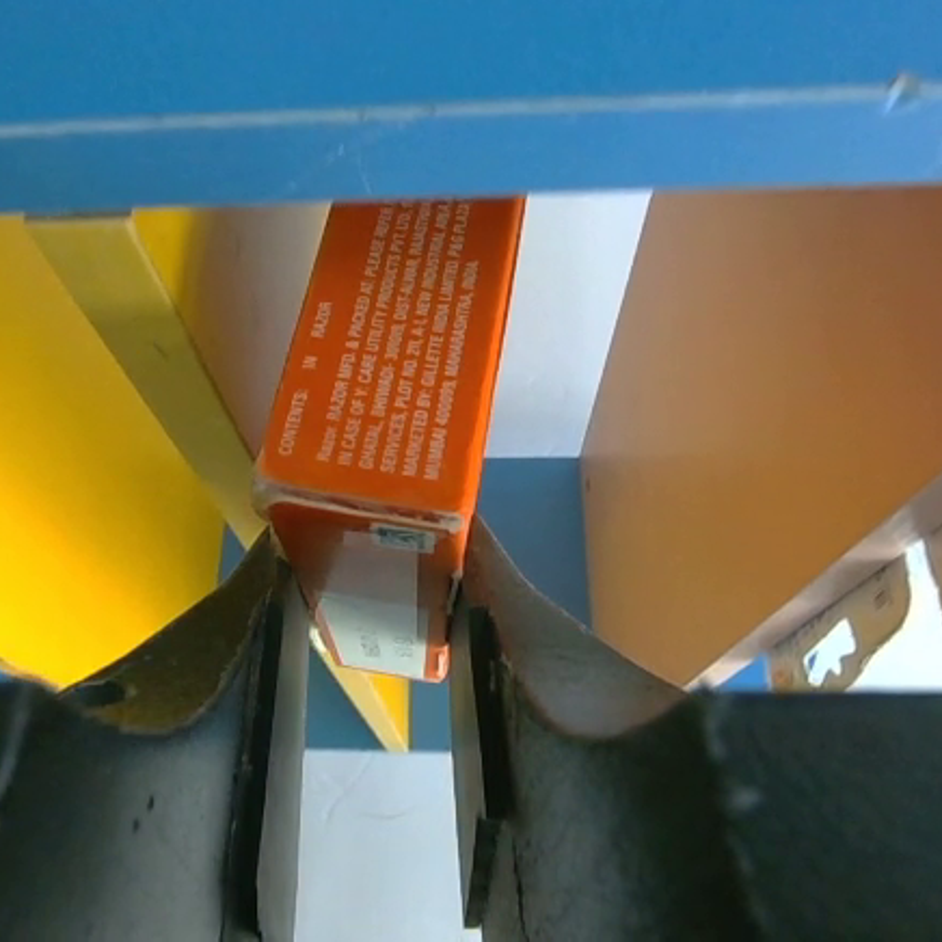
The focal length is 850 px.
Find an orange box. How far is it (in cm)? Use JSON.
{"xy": [366, 482], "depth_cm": 9.5}
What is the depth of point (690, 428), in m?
0.31
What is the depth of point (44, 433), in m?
0.34
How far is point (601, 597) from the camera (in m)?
0.51
